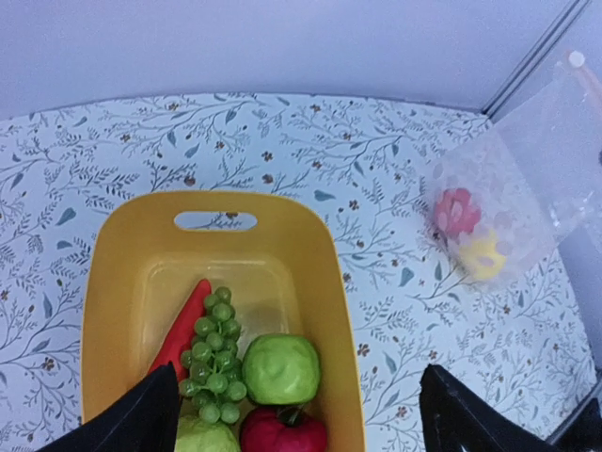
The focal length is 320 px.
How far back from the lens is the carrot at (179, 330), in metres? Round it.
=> Its depth is about 0.29 metres.
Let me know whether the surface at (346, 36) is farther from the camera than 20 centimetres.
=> yep
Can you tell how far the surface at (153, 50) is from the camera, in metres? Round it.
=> It's roughly 0.39 metres from the lens.
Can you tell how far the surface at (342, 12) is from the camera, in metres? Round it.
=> Somewhere near 0.42 metres.
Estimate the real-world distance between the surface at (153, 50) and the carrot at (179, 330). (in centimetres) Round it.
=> ~38 centimetres
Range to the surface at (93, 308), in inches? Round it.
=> The depth is 8 inches.
